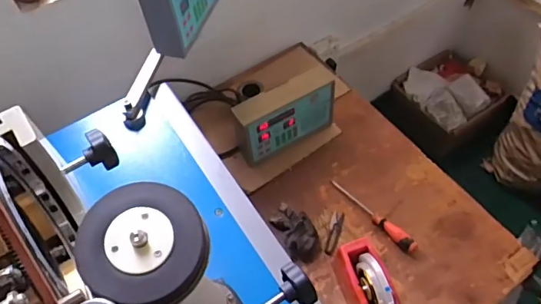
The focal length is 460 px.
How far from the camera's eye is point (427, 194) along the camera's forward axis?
39.49 inches

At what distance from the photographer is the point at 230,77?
1.180 meters

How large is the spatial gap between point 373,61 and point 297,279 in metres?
1.118

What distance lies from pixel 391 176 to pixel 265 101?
12.77 inches

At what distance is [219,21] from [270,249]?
599 mm

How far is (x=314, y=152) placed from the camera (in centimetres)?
106.3

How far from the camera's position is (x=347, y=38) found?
1449 mm

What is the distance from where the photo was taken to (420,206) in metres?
0.979

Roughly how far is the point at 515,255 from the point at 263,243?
535 millimetres

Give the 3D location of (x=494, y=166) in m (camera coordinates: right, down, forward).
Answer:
(0.814, 0.054, 1.678)

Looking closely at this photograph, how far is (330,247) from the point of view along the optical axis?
0.937 m

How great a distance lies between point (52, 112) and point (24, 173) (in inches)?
14.90

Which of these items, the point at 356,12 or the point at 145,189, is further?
the point at 356,12

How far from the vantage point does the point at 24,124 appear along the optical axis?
0.576 m

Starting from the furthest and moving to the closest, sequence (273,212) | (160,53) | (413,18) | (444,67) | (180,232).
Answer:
1. (444,67)
2. (413,18)
3. (273,212)
4. (160,53)
5. (180,232)

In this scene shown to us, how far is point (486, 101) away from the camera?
1666 millimetres

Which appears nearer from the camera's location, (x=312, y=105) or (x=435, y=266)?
(x=435, y=266)

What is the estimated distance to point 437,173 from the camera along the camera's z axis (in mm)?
1019

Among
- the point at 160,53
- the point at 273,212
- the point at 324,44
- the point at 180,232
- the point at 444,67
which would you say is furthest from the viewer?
the point at 444,67

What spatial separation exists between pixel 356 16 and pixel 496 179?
0.812 meters

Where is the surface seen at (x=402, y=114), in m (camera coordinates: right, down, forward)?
(0.512, -0.148, 1.794)

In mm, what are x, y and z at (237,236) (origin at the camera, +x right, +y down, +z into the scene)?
(-53, 135, 734)

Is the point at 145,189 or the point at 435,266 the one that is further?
the point at 435,266
